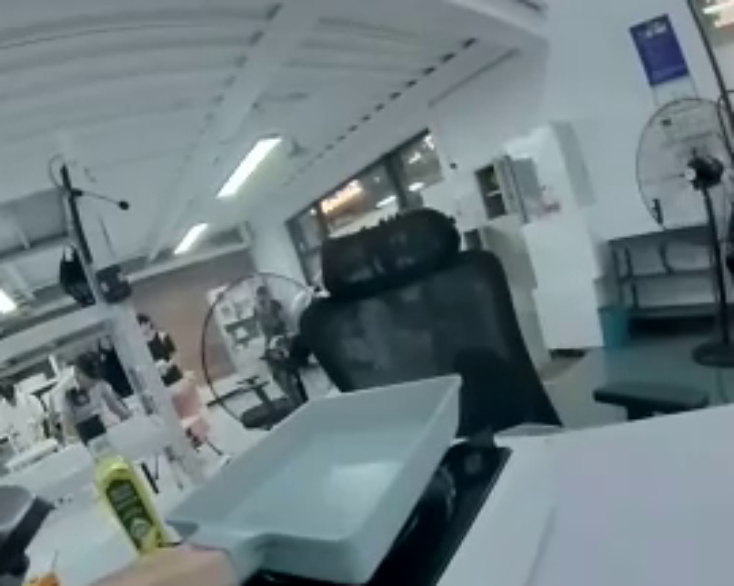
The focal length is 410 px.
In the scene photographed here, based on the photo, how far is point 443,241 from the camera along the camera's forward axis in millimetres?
1041

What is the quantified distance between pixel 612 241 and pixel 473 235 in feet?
3.81

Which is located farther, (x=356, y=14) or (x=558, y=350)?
(x=558, y=350)

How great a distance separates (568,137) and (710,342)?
1.81 m

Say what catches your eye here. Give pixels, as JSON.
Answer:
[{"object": "pan", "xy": [339, 464]}]

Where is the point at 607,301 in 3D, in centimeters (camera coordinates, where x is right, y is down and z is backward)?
(180.2, -0.2, -292.4)

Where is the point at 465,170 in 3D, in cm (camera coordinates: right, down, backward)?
(83.4, -106.3, -356.3)

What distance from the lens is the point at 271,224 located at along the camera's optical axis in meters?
4.98

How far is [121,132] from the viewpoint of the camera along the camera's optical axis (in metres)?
2.92

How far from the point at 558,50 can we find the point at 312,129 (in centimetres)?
248.5

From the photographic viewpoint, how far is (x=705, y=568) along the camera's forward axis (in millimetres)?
198

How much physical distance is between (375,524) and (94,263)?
1.22m

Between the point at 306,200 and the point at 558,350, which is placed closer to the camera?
the point at 558,350

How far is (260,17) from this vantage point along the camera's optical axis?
2342 mm

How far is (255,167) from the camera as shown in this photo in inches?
153.61

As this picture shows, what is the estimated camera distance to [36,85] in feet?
6.35

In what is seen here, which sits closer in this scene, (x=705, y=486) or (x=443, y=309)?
(x=705, y=486)

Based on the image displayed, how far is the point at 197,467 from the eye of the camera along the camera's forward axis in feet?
3.76
